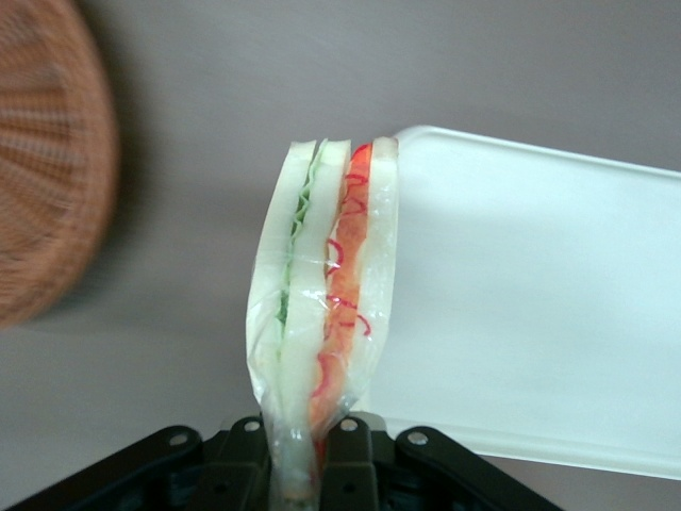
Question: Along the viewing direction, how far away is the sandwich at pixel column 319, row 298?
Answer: 13.3 centimetres.

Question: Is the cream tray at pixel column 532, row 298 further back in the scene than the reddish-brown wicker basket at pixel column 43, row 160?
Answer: Yes.

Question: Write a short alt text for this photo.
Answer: A robot gripper holds a plastic-wrapped sandwich beside a white tray, with part of a round woven basket on the left.

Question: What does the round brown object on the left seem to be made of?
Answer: It seems to be made of woven wicker or a similar material.

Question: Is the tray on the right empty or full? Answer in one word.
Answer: Empty

